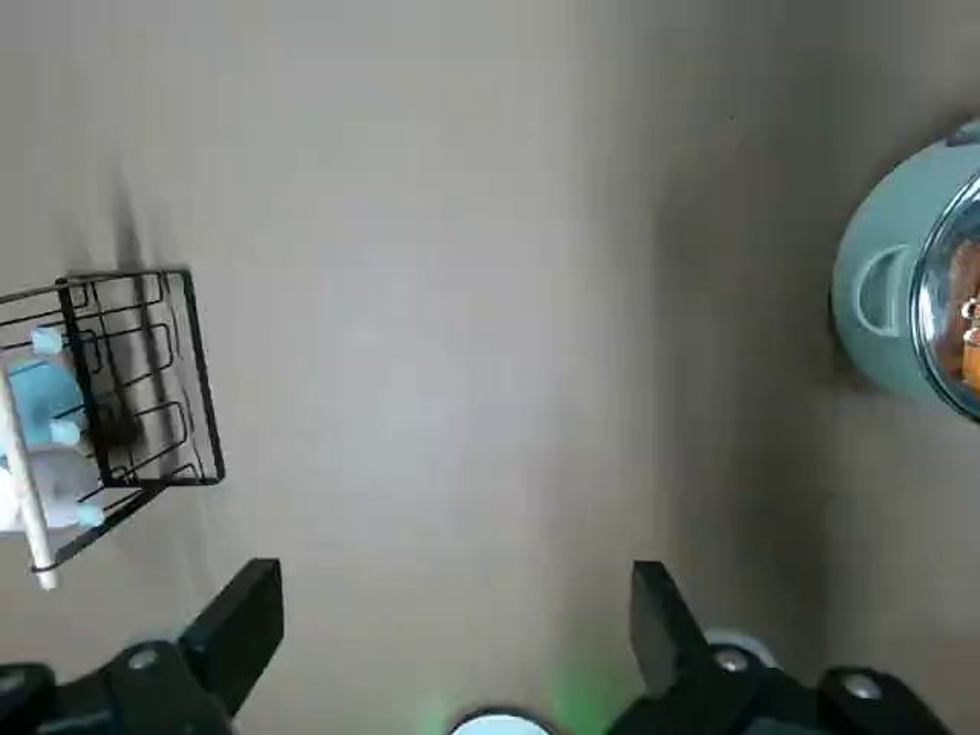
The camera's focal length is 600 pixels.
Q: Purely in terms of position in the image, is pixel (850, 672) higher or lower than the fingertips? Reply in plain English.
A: In the image, pixel (850, 672) appears lower than the fingertips.
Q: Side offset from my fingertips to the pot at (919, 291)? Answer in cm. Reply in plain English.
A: My estimate is 32.0 centimetres right.
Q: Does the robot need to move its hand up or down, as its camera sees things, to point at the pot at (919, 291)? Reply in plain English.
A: The answer is up.
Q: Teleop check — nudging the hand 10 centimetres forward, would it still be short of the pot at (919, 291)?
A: yes
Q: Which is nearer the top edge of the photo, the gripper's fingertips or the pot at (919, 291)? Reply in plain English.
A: The pot at (919, 291) is nearer the top of the photo than the gripper's fingertips.
